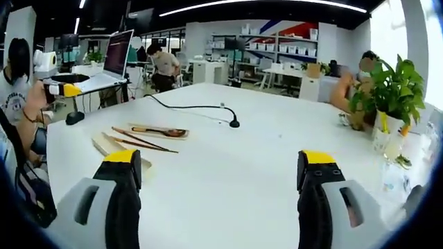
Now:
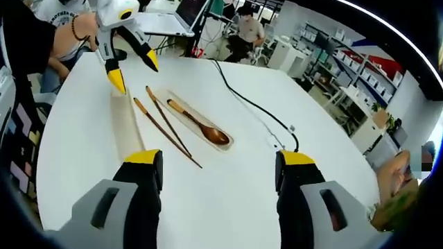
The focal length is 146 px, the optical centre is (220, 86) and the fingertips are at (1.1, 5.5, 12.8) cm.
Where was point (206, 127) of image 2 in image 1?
[166, 131]
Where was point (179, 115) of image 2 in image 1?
[144, 133]
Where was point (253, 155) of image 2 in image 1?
[207, 133]
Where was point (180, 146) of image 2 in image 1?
[155, 147]
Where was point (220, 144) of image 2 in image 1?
[180, 135]
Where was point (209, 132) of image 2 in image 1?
[170, 132]
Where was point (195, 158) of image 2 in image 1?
[170, 149]
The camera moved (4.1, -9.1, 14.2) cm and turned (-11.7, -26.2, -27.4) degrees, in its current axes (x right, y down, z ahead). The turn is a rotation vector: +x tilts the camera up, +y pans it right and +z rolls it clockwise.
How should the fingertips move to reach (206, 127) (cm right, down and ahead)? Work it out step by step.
In image 1: (166, 131)
Lens distortion: small
Corrected for the turn = (166, 131) rotated by (11.7, 26.2, 27.4) degrees = (227, 87)
Parallax in y = 87 - 127 = -40 px
Pixels from centre = 87 - 86 = 1 px
Depth = (focal length * move down - pixels from centre * move ahead) / parallax = (146 * (-9.1) - 1 * 14.2) / (-40) = (-1328.6 - 14.2) / (-40) = -1342.8 / (-40) = 33.6 cm
Right of the camera: about -3.3 cm
Down from the camera: about 9.7 cm
From the fingertips = (right, down, depth) - fingertips = (-3.3, 9.7, 33.6) - (1.1, 5.5, 12.8) = (-4.4, 4.2, 20.8) cm
Between the fingers? no
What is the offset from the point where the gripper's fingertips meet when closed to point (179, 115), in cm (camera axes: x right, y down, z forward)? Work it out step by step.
In image 1: (144, 133)
Lens distortion: large, but it mostly cancels out here
Corrected for the turn = (144, 133) rotated by (11.7, 26.2, 27.4) degrees = (211, 79)
Parallax in y = 79 - 115 = -36 px
Pixels from centre = 79 - 86 = -7 px
Depth = (focal length * move down - pixels from centre * move ahead) / parallax = (146 * (-9.1) - (-7) * 14.2) / (-36) = (-1328.6 - (-99.4)) / (-36) = -1229.2 / (-36) = 34.1 cm
Right of the camera: about -9.8 cm
Down from the camera: about 7.1 cm
From the fingertips = (right, down, depth) - fingertips = (-9.8, 7.1, 34.1) - (1.1, 5.5, 12.8) = (-10.9, 1.6, 21.3) cm
Between the fingers? no
